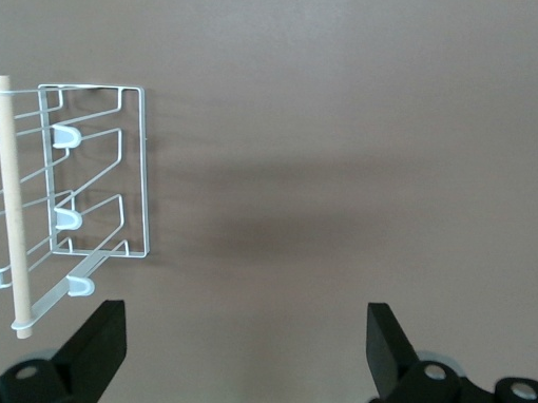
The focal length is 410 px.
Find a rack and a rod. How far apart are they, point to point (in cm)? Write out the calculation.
Rack: at (89, 126), depth: about 52.4 cm
Rod: at (2, 92), depth: about 33.3 cm
Gap in the image plane: about 2.1 cm
Depth gap = 52.4 - 33.3 = 19.1 cm
Total distance = sqrt(gap in the image plane^2 + depth gap^2) = sqrt(2.1^2 + 19.1^2) = 19.2 cm
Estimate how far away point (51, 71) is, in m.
0.512
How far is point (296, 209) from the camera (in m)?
0.536
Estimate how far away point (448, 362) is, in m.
0.569
